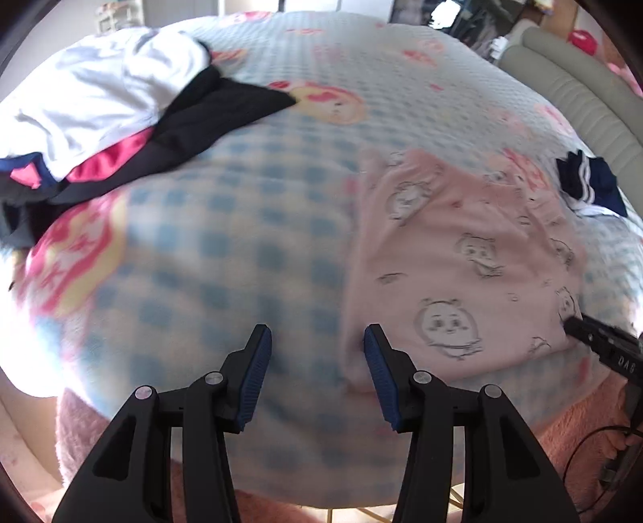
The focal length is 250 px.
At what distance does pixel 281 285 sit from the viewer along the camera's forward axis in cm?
13.0

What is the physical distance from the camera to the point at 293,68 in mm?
328

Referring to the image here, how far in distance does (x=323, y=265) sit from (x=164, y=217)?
10.1 cm

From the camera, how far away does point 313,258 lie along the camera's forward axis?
140 mm

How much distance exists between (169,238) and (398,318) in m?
0.139

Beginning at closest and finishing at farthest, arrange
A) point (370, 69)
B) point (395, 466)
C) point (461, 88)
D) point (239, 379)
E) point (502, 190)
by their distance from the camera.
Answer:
point (239, 379)
point (395, 466)
point (502, 190)
point (370, 69)
point (461, 88)

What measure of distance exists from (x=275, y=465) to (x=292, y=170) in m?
0.191

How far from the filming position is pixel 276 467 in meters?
0.094

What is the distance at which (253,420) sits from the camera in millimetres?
99

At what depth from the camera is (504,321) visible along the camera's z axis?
0.436 feet

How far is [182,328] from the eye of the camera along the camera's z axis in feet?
0.341

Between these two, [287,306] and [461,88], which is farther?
[461,88]

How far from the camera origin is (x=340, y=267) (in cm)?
14.3

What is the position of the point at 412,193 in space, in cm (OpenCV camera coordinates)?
(6.8, -5.2, 15.8)

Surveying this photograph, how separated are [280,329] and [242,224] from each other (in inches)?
2.45

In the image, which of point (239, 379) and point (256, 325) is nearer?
point (239, 379)

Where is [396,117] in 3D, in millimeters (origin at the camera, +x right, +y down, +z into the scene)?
(107, -197, 270)
